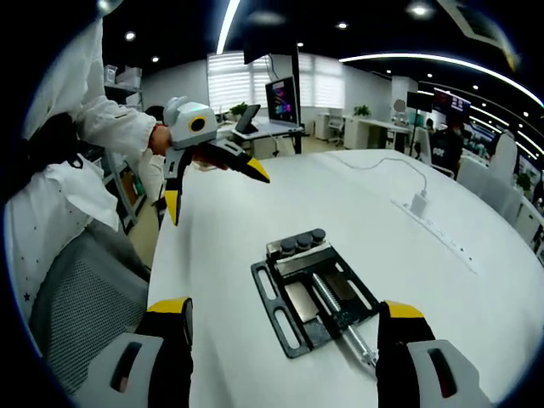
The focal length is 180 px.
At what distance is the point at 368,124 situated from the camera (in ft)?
9.670

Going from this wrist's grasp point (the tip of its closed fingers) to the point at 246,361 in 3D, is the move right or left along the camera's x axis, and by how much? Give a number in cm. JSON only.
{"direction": "left", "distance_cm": 4.2}

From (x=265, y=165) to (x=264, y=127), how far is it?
0.288 meters

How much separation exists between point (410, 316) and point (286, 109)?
0.869 m

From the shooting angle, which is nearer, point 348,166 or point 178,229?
point 178,229

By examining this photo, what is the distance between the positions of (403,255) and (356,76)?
18.262ft

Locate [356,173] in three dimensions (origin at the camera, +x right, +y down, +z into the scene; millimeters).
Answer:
(262, -146, 565)

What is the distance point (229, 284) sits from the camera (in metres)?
0.244

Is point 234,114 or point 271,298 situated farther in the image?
point 234,114

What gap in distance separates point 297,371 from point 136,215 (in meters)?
2.447

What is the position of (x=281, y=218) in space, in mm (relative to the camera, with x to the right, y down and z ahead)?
(4, 5, 373)

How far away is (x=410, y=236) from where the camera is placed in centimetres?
30.4

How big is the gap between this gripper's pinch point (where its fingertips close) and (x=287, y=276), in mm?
84

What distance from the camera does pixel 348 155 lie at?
734mm

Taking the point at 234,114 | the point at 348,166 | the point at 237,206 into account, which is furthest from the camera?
the point at 234,114

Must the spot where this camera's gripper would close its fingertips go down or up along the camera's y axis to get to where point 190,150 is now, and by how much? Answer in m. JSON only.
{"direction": "up", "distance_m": 0.162}

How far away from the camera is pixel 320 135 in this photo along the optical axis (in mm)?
4031

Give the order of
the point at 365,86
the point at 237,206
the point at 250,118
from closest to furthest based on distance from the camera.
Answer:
the point at 237,206 → the point at 250,118 → the point at 365,86

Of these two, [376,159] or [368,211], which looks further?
[376,159]

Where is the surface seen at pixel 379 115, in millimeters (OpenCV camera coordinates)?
(3123, -3177, 4377)

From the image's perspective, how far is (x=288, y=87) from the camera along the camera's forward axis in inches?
25.08

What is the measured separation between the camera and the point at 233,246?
12.17 inches

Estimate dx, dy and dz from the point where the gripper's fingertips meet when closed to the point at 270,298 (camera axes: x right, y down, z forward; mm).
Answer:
(-16, 48, 98)

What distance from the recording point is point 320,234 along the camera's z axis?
0.233 metres

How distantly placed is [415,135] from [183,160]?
3.929m

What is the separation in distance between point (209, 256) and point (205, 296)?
0.080 meters

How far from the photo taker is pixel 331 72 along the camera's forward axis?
3.472m
